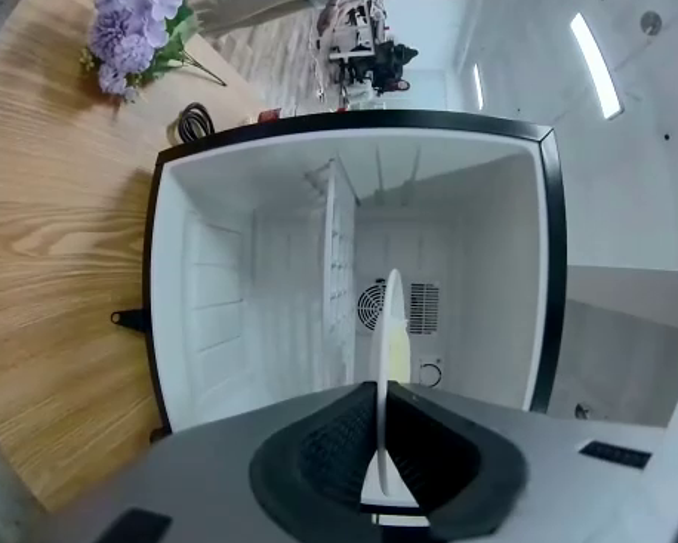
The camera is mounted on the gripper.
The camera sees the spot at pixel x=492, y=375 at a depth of 202 millimetres.
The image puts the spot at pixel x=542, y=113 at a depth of 2258 millimetres.
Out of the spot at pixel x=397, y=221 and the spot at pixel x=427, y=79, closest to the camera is the spot at pixel x=397, y=221.
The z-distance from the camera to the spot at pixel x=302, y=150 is 205 millimetres.
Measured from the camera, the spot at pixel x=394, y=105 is 4090 millimetres away.
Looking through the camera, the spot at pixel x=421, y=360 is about 351 millimetres away.
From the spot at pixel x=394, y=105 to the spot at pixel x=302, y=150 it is 5341 millimetres.
